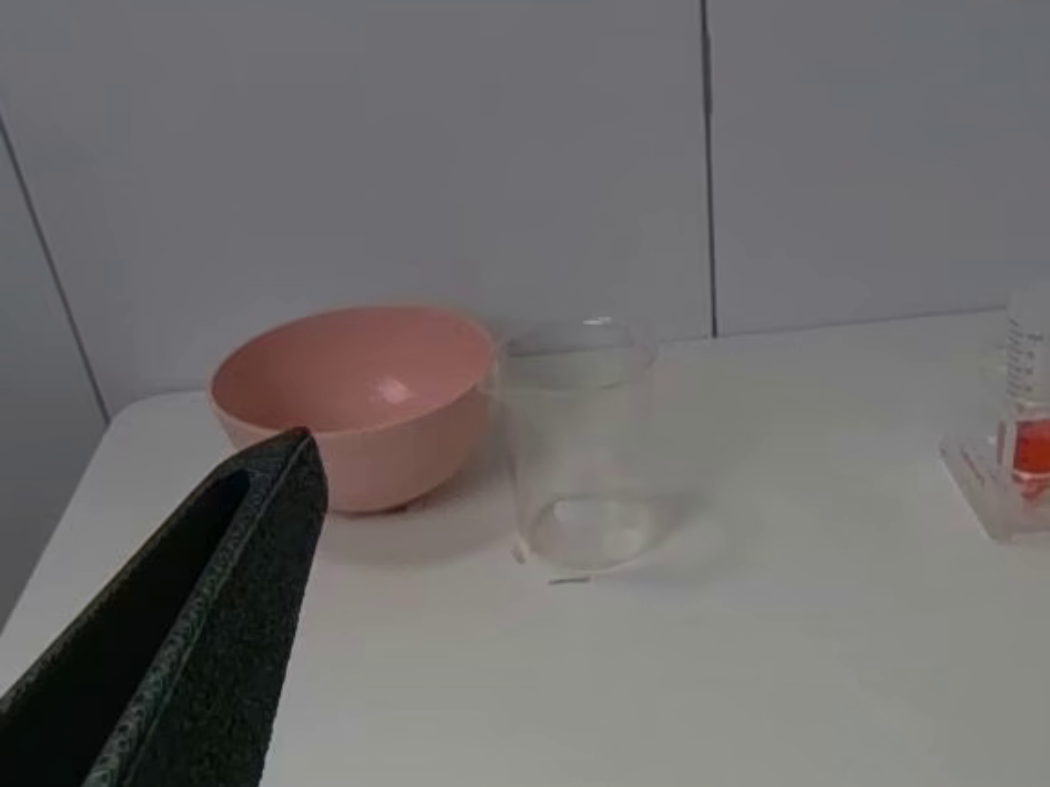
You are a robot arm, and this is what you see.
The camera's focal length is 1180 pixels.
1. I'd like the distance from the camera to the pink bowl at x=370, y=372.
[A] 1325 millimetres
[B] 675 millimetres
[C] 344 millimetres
B
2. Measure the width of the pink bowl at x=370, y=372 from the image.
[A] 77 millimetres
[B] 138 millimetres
B
